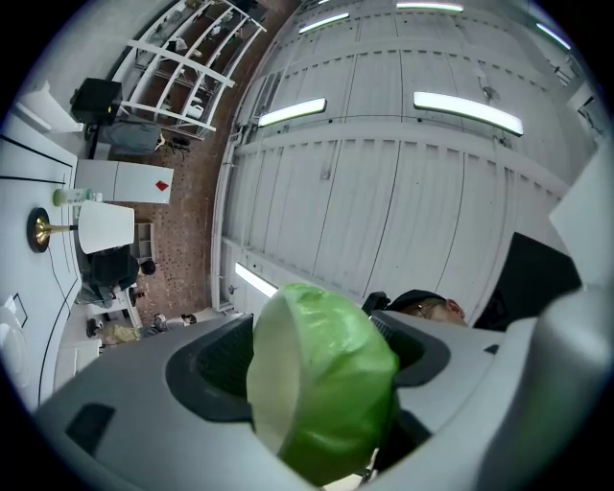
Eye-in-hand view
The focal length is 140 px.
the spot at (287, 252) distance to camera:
218.3 cm.
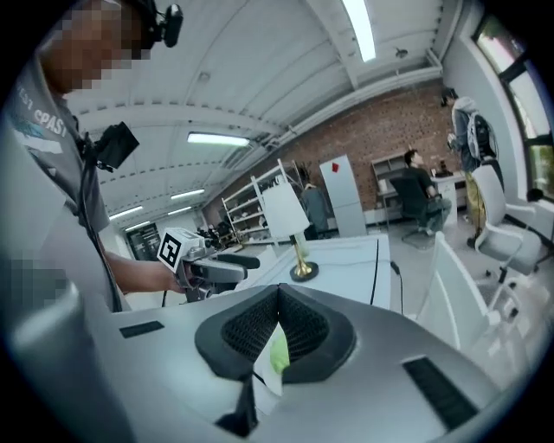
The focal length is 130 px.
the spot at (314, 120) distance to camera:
225.1 cm.
